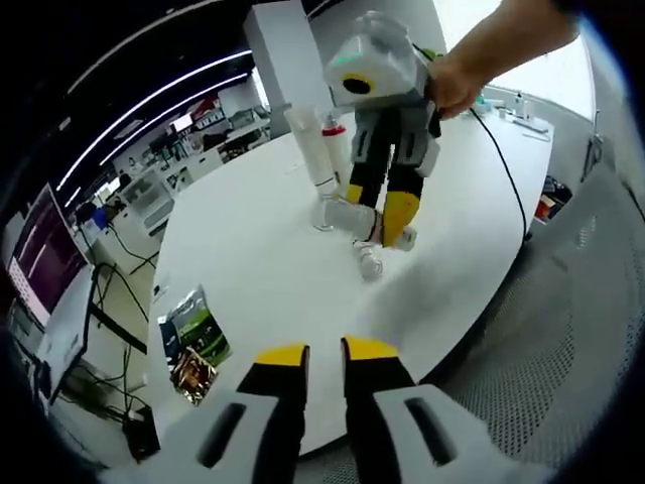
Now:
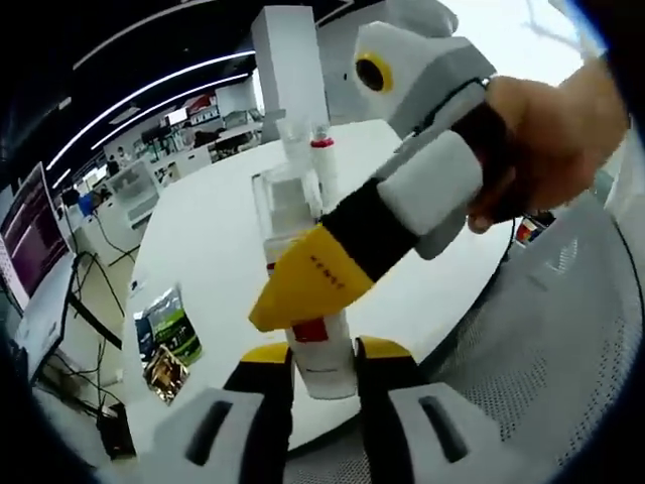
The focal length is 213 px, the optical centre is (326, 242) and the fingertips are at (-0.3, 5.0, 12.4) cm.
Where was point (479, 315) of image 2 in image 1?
[507, 297]
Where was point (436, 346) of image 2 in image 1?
[466, 332]
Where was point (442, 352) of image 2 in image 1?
[473, 337]
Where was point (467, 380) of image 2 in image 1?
[497, 365]
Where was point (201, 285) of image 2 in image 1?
[224, 284]
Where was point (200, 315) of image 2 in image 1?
[224, 315]
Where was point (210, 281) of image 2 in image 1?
[233, 280]
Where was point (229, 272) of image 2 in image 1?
[252, 269]
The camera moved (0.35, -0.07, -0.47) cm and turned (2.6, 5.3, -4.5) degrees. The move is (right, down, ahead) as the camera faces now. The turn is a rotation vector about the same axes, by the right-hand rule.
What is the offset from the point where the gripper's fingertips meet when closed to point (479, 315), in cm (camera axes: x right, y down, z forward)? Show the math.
Match in image 1: (507, 297)
Lens distortion: too large to triangulate
Estimated depth: about 19.8 cm
Right of the camera: about 18.6 cm
Down from the camera: about 8.8 cm
Offset = (right, down, depth) - fingertips = (18.6, 8.8, 19.8) - (-0.3, 5.0, 12.4) = (18.9, 3.8, 7.4) cm
Would the fingertips close on that exact spot? no
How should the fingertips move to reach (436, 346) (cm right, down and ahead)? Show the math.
Match in image 1: (466, 332)
Lens distortion: too large to triangulate
Estimated depth: about 18.3 cm
Right of the camera: about 11.7 cm
Down from the camera: about 11.0 cm
Offset = (right, down, depth) - fingertips = (11.7, 11.0, 18.3) - (-0.3, 5.0, 12.4) = (12.0, 6.0, 5.9) cm
Would the fingertips close on that exact spot? no
